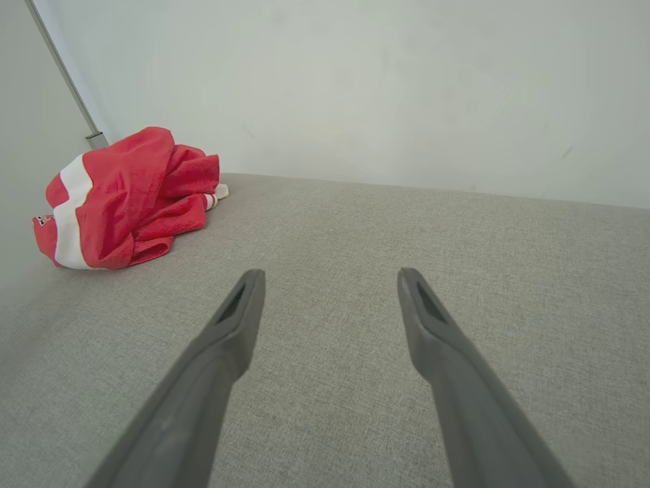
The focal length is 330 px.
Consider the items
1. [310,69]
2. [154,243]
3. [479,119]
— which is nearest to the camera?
[154,243]

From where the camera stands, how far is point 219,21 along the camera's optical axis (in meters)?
0.572

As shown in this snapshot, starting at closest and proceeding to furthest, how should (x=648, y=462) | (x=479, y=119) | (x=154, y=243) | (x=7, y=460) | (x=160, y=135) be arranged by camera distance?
(x=648, y=462) < (x=7, y=460) < (x=154, y=243) < (x=160, y=135) < (x=479, y=119)

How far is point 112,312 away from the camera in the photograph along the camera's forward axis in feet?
0.964

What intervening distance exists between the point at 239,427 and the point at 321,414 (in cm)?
4.9

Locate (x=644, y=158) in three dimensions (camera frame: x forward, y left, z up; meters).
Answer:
(0.386, -0.402, 0.108)

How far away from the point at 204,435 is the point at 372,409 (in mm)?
140

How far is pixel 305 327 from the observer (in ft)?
0.777

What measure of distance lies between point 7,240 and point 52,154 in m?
0.229

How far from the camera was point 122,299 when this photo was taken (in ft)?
0.998

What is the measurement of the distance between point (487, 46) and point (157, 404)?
50.3cm

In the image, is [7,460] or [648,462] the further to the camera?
[7,460]

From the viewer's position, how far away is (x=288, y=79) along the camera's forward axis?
56.9 centimetres

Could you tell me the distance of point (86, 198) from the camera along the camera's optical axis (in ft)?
1.164

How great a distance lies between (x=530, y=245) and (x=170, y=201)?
37.4cm

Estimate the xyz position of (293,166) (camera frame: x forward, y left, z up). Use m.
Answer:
(0.672, 0.064, 0.156)

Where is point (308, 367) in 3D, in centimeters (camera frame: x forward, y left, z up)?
(21.2, 1.1, -7.9)

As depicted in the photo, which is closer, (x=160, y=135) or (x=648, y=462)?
(x=648, y=462)

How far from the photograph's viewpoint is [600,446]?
0.486 ft

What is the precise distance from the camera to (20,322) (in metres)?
0.317

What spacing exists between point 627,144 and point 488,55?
208 millimetres

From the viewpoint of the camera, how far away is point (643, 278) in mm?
221
